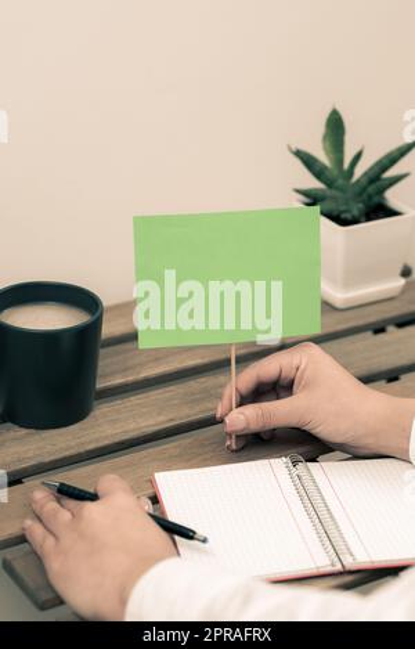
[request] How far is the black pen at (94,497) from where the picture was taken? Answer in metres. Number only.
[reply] 1.27
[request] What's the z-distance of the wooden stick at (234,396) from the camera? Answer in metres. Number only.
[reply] 1.38
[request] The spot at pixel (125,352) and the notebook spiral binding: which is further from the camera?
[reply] spot at pixel (125,352)
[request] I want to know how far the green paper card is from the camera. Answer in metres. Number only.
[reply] 1.34
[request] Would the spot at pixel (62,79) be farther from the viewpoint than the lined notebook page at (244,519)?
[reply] Yes.
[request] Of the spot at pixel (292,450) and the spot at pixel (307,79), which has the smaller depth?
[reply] spot at pixel (292,450)
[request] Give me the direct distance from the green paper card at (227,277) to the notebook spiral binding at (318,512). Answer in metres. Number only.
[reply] 0.20
